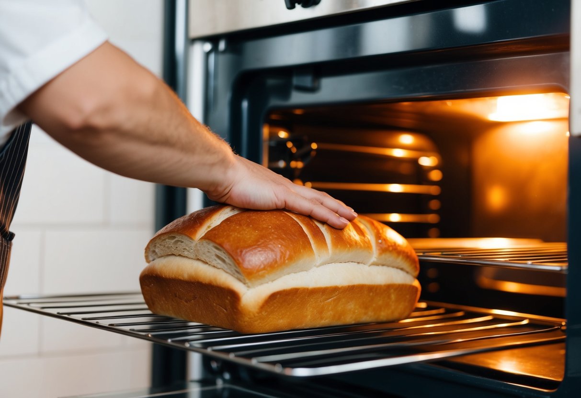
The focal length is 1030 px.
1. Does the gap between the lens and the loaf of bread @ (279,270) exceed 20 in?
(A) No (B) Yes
B
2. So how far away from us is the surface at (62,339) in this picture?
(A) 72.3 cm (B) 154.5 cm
B
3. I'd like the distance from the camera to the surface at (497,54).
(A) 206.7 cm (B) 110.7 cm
B
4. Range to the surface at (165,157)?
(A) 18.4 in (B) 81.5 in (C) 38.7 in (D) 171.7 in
C
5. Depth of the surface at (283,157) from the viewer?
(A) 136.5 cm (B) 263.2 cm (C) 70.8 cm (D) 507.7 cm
A
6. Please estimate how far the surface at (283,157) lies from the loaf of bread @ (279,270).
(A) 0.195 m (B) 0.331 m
B
